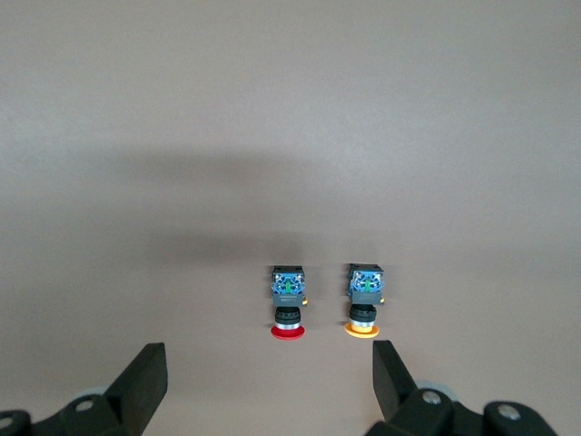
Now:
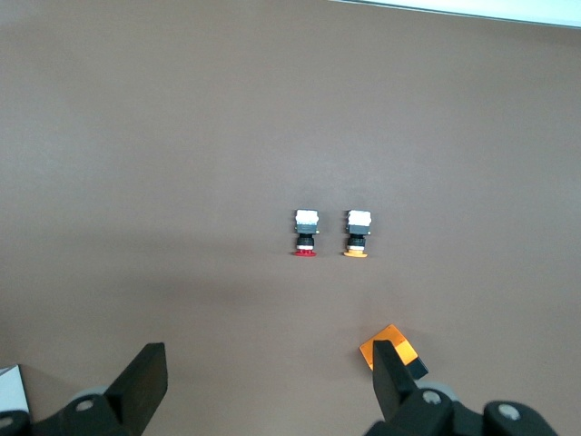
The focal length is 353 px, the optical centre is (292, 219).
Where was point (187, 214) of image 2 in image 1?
[113, 278]
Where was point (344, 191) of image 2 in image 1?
[345, 234]
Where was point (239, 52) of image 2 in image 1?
[165, 18]
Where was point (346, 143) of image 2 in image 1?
[346, 162]
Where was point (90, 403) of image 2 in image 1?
on the gripper
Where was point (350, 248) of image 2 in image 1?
[355, 323]
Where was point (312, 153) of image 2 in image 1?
[294, 179]
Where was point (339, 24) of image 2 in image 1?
out of view
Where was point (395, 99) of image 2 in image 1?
[424, 86]
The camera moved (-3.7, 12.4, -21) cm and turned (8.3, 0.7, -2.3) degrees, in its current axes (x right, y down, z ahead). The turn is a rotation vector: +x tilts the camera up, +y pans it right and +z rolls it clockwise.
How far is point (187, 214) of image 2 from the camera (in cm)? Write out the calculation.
Match in image 1: (113, 278)
Lens distortion: small
With the camera's turn undone = (113, 278) rotated by (-8.3, -0.7, 2.3) degrees = (98, 325)
Disparity in y = 325 - 214 = 111 px
Pixels from centre = 325 - 219 = 106 px
Depth = (focal length * move down - pixels from centre * move ahead) / disparity = (353 * 12.4 - 106 * (-21)) / 111 = (4377.2 - (-2226)) / 111 = 6603.2 / 111 = 59.5 cm
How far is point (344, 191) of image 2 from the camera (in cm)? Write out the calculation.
Match in image 1: (345, 234)
Lens distortion: small
With the camera's turn undone = (345, 234) rotated by (-8.3, -0.7, 2.3) degrees = (340, 288)
Disparity in y = 288 - 191 = 97 px
Pixels from centre = 288 - 219 = 69 px
Depth = (focal length * move down - pixels from centre * move ahead) / disparity = (353 * 12.4 - 69 * (-21)) / 97 = (4377.2 - (-1449)) / 97 = 5826.2 / 97 = 60.1 cm
